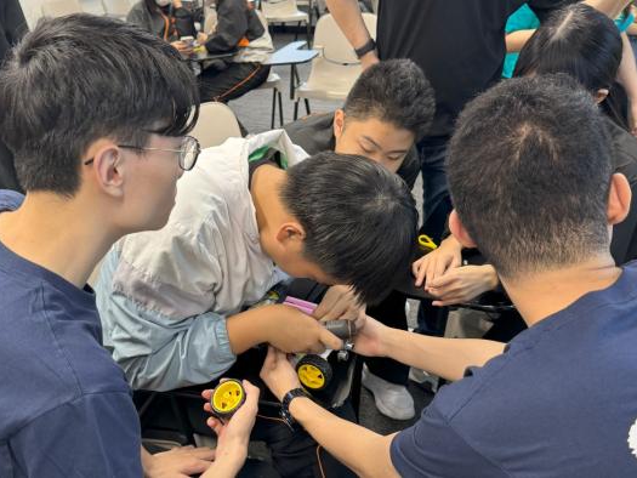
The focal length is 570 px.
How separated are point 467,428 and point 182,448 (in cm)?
70

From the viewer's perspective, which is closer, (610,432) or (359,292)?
(610,432)

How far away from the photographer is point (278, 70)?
18.9ft

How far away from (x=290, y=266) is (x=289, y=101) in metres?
3.82

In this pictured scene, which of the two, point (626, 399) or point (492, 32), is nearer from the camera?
point (626, 399)

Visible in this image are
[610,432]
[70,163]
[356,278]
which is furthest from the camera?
[356,278]

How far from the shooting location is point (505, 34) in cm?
205

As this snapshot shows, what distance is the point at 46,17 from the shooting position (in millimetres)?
856

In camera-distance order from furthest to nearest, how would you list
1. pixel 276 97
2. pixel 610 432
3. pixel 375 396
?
pixel 276 97, pixel 375 396, pixel 610 432

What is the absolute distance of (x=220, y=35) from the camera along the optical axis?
12.0ft

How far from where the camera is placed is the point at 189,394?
46.2 inches

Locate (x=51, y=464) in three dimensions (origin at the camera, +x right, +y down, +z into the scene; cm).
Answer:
(-31, 26, 68)

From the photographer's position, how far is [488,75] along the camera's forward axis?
6.45 feet

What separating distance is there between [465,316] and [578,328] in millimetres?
1084

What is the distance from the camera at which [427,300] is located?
1436mm

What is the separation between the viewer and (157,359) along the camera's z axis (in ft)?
3.77

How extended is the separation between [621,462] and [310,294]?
929mm

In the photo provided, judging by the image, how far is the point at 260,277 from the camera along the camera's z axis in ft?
4.21

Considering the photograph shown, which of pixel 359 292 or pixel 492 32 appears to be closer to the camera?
pixel 359 292

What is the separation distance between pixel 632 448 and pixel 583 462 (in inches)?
2.2

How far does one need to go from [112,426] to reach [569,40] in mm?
1276

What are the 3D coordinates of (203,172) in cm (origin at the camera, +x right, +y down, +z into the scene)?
(-23, -14, 119)

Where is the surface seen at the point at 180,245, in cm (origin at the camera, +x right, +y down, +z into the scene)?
(-26, 1, 111)
